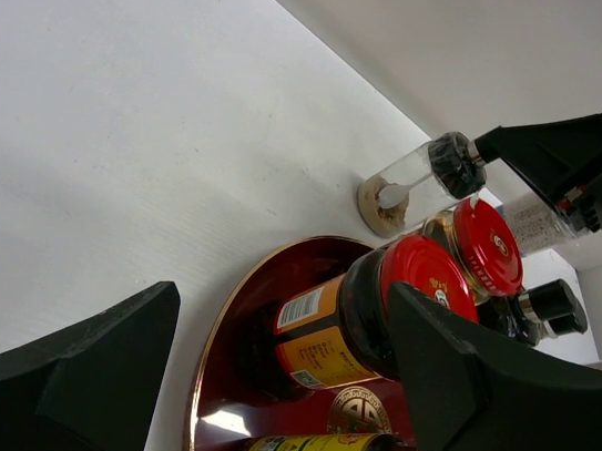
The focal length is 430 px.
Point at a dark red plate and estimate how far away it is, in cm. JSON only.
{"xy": [373, 406], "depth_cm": 33.9}
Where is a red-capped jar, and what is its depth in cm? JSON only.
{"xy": [326, 339], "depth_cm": 21.6}
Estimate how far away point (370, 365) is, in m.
0.205
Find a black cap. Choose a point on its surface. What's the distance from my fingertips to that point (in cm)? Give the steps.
Where the fingertips would meet: pixel (280, 291), depth ≈ 14.9 cm
Black cap: pixel (552, 300), depth ≈ 29.8 cm
Ahead = object depth − fingertip depth = 29.8 − 14.9 = 14.9 cm
Right of the fingertips ≈ 18.5 cm
Down from the fingertips ≈ 2.4 cm
Straight-line distance = √(ahead² + right² + down²) = √(14.9² + 18.5² + 2.4²) = 23.9 cm
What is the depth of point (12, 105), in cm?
24.8
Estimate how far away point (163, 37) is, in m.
0.345
